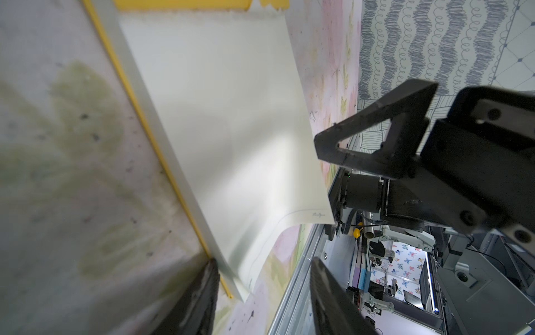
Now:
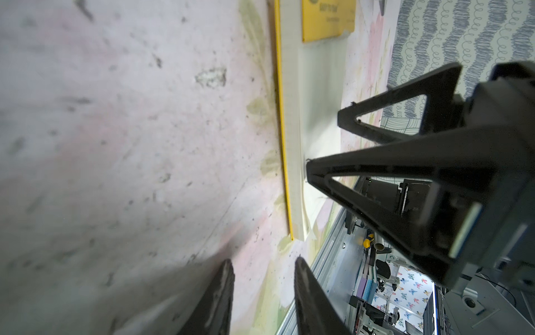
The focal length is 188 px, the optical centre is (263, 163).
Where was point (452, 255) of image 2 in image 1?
moved
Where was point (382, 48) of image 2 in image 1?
[348, 23]
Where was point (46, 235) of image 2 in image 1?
out of view
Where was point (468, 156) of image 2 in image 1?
moved
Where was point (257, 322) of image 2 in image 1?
out of view
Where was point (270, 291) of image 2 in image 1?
out of view
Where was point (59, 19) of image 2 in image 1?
out of view
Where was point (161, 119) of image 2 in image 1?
out of view
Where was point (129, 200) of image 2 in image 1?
out of view
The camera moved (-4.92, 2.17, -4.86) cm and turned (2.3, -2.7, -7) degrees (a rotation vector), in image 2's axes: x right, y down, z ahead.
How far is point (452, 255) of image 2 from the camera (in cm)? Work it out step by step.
In image 1: it moved, so can't triangulate
Estimated depth ≈ 7.5 cm
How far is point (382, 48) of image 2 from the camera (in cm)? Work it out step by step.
In image 1: (348, 23)
Lens distortion: small, but non-square pixels can throw off triangulation
Estimated depth ≈ 34.8 cm
